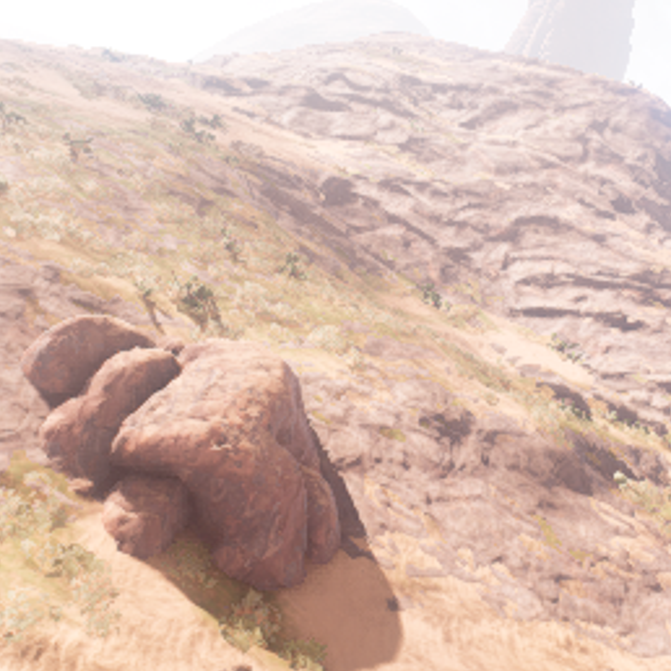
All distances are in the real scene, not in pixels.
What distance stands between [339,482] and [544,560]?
4451 mm

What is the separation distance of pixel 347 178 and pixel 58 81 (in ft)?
35.6

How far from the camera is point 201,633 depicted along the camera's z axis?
1205 centimetres

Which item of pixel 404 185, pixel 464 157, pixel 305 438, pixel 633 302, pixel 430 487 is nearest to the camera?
pixel 305 438

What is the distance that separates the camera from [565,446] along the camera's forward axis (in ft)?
65.7

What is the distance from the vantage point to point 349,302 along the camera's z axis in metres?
21.7

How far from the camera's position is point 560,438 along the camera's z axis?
19912 mm

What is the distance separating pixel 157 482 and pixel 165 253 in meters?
7.79

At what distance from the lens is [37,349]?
14.7 m

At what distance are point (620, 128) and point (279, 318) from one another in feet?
108

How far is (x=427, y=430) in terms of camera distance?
18189mm

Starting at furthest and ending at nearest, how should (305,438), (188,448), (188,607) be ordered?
(305,438) > (188,448) > (188,607)

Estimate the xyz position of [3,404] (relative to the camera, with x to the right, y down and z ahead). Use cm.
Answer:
(-495, 89, 1400)

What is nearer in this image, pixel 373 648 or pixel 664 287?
pixel 373 648

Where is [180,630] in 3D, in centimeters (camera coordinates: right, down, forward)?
(-187, 366, 1199)

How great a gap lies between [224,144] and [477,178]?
1224cm

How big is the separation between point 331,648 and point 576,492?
28.0ft

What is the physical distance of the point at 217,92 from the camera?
124 ft

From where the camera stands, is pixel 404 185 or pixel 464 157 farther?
pixel 464 157

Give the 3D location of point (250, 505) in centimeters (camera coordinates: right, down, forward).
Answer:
(-113, 238, 1322)

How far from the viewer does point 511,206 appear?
34.6 meters

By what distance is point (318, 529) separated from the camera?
563 inches

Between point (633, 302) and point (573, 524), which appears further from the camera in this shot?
point (633, 302)
